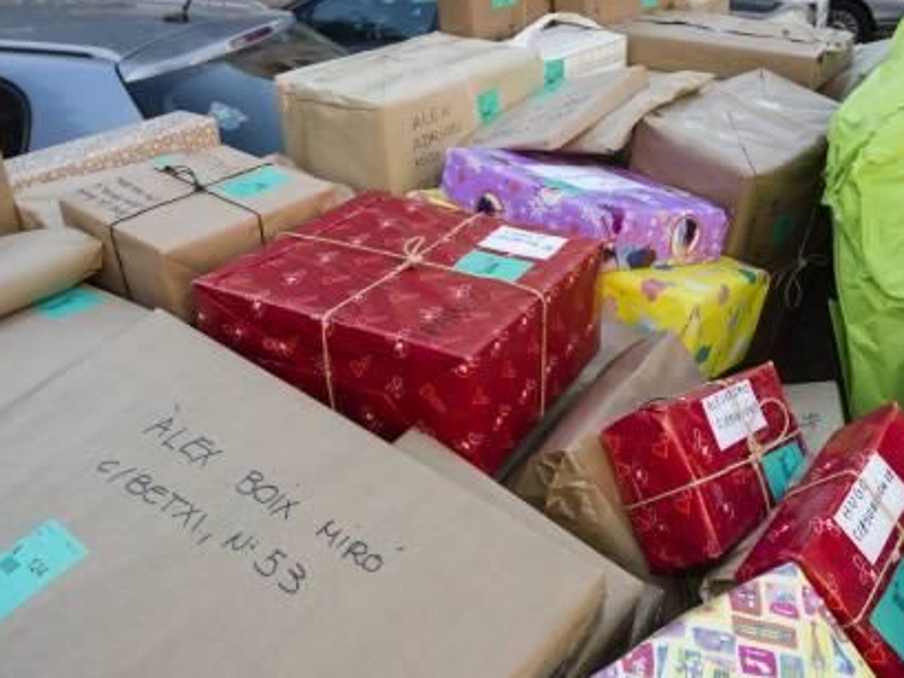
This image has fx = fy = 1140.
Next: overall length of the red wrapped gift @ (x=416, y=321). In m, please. around 0.45 m
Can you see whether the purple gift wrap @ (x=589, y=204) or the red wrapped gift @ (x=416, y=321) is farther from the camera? The purple gift wrap, it's more distant.
